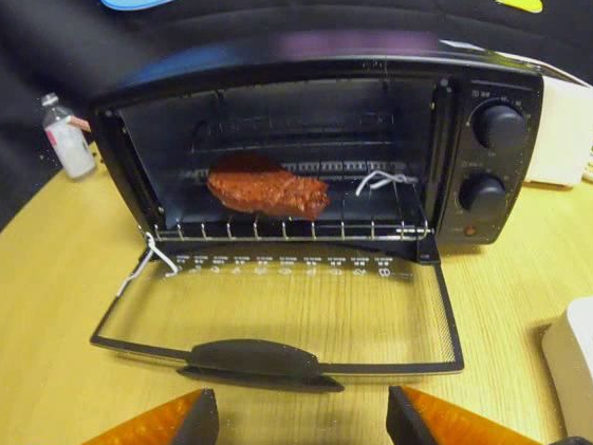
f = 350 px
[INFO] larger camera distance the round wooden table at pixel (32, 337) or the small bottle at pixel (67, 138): the small bottle
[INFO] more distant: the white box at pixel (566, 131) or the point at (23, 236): the point at (23, 236)
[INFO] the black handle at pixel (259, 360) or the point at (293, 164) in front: the black handle at pixel (259, 360)
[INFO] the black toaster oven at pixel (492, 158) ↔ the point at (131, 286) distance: 13.3 inches
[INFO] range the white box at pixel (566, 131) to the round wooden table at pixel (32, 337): 25.8 inches
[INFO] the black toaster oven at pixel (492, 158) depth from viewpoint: 8.4 inches
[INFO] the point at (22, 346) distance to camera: 10.2 inches
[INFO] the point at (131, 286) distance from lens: 12.2 inches
